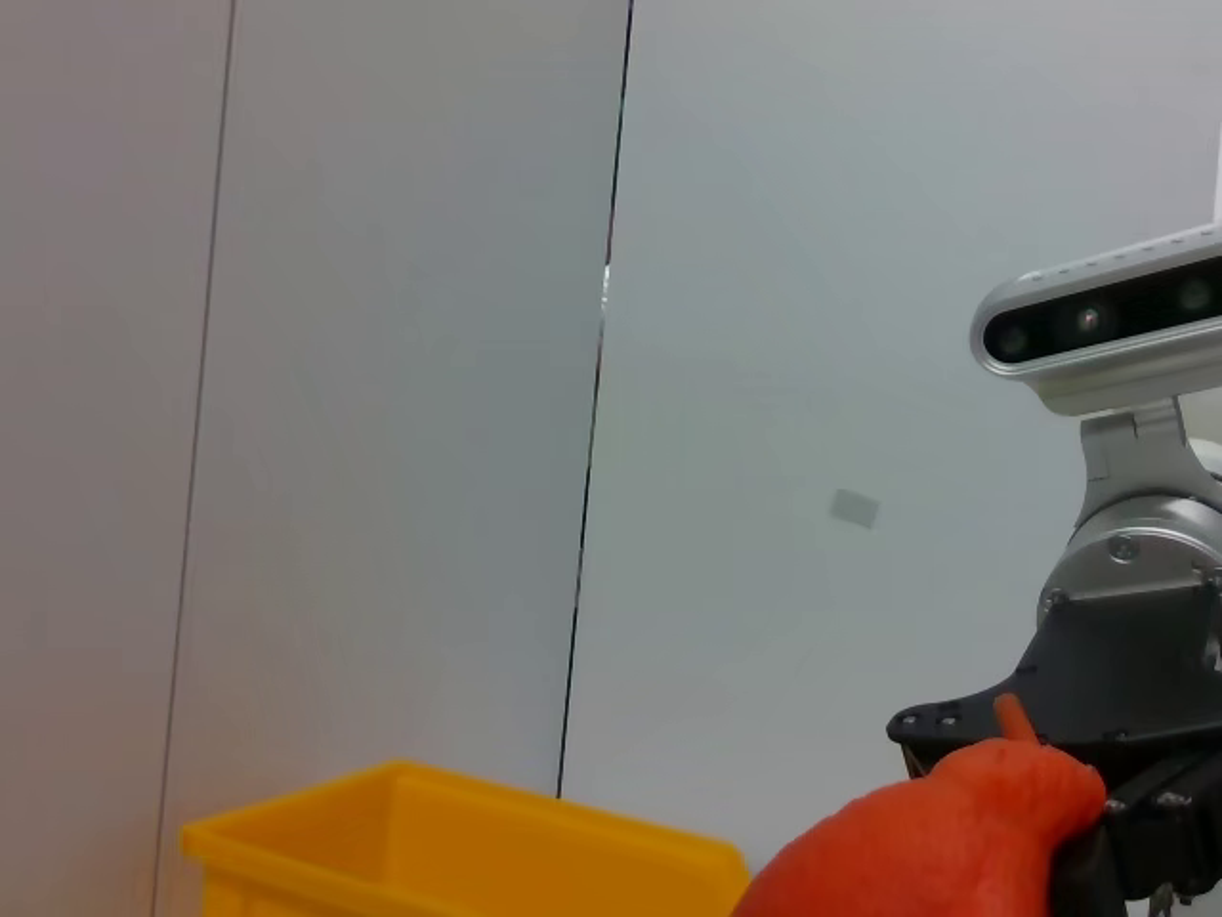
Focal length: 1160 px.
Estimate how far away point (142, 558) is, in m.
0.479
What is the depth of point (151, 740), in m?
0.490
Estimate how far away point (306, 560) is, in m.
0.571
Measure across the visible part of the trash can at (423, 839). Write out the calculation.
Actual span ≈ 21.5 cm
Endpoints: (182, 839), (711, 839)
Span in pixels = 711 − 182 = 529 px
